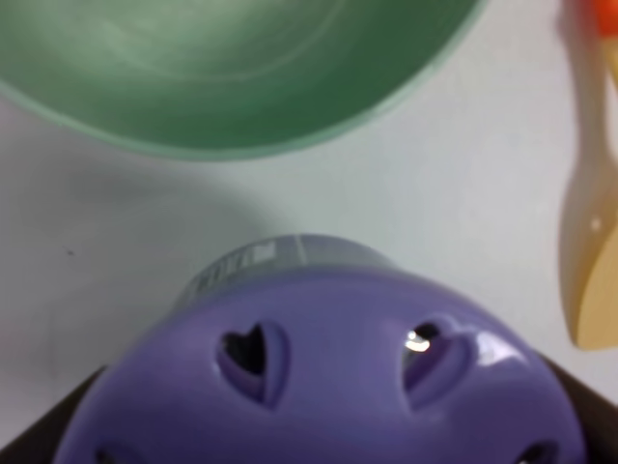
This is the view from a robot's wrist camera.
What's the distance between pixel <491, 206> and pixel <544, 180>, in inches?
0.7
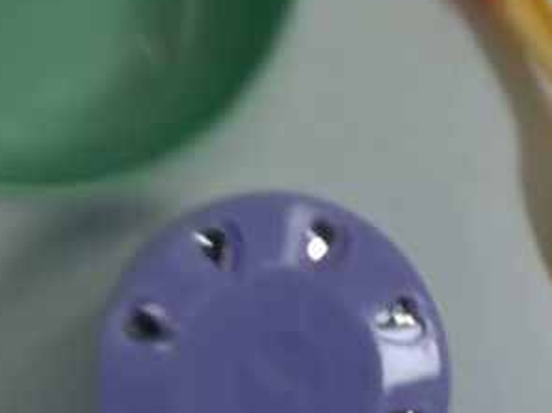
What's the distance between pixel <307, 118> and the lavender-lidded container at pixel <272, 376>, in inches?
3.5
